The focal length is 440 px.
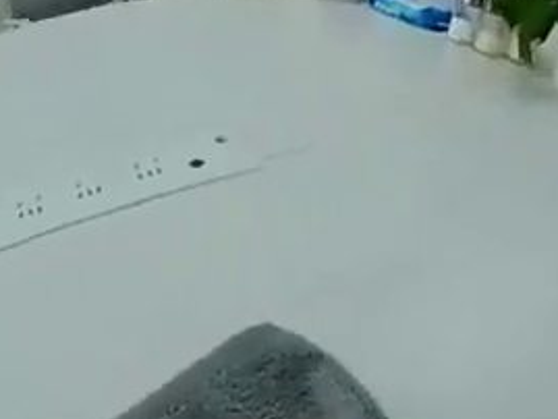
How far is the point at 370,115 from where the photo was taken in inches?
13.62

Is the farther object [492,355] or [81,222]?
[81,222]

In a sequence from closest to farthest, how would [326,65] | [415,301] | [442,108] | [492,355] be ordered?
[492,355] < [415,301] < [442,108] < [326,65]

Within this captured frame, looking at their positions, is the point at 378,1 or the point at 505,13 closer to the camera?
the point at 505,13

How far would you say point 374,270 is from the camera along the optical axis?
0.214 m

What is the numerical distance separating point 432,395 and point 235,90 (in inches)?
11.62

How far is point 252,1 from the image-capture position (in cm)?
64.5

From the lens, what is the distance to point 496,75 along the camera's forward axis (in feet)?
1.557

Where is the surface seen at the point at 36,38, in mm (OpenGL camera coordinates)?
(-362, 247, -529)

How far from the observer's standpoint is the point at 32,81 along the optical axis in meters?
0.402

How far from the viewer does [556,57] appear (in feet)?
1.670

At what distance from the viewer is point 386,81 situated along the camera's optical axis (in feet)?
1.339

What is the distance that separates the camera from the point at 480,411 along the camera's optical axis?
5.99 inches

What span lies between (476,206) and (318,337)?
0.145 m

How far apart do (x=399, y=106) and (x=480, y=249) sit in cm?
17.6

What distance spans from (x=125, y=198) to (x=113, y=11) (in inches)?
19.85

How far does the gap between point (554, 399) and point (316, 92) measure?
304 millimetres

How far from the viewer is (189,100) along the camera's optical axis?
1.162 ft

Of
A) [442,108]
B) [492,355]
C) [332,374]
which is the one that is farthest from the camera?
[442,108]

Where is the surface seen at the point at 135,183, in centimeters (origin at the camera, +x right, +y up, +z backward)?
(-9.0, 1.7, -26.4)

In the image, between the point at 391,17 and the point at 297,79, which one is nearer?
the point at 297,79

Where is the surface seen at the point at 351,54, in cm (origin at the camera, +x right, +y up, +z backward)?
(7.4, 17.3, -46.4)

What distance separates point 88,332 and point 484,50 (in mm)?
582
